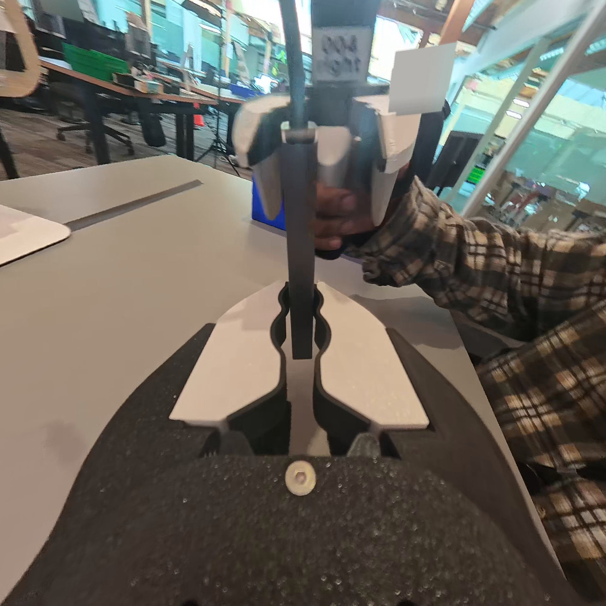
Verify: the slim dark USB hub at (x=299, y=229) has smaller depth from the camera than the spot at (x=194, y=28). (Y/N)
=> Y
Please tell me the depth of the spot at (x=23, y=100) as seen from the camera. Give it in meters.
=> Roughly 2.969 meters
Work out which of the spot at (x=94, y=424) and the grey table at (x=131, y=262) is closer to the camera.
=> The spot at (x=94, y=424)
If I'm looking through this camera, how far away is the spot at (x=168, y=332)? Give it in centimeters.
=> Roughly 26.2 centimeters
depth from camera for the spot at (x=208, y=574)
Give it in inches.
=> Roughly 1.5 inches
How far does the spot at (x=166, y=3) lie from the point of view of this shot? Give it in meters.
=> Roughly 4.792 meters
